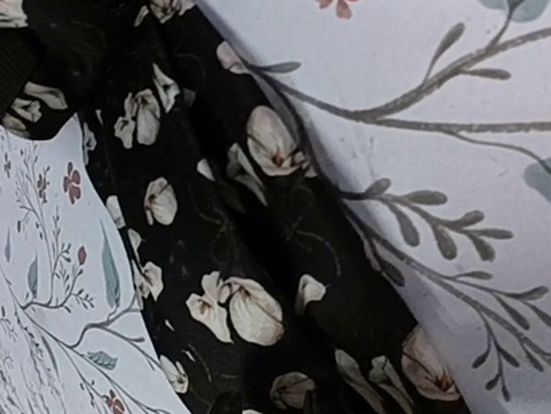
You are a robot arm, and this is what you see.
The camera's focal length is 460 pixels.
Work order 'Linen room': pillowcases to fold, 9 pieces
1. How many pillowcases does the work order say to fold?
The work order says to fold 9 pillowcases.
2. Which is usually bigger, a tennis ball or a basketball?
A basketball.
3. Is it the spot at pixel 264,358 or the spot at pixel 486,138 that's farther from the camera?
the spot at pixel 264,358
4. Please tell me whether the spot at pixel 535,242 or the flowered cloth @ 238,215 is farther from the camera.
the flowered cloth @ 238,215
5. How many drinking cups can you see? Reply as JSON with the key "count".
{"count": 0}
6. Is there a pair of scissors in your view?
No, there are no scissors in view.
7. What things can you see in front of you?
I can see a black cloth item with pale flowers, lying on a white surface printed with branches, leaves and small red flowers.
